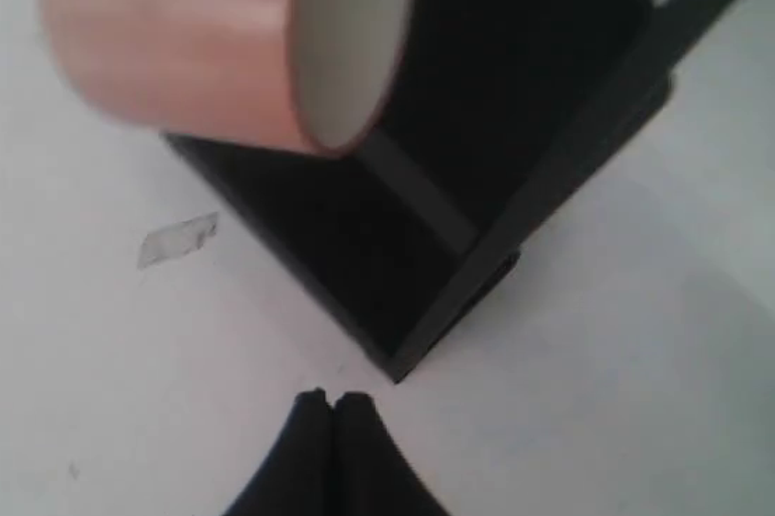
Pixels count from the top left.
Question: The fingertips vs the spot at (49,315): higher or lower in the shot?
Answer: Lower

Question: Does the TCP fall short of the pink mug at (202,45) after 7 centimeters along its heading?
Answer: Yes

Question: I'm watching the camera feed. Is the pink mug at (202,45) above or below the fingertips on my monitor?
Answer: Above

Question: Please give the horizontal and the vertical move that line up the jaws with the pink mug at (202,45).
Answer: Left: 3.4 centimeters; up: 6.0 centimeters

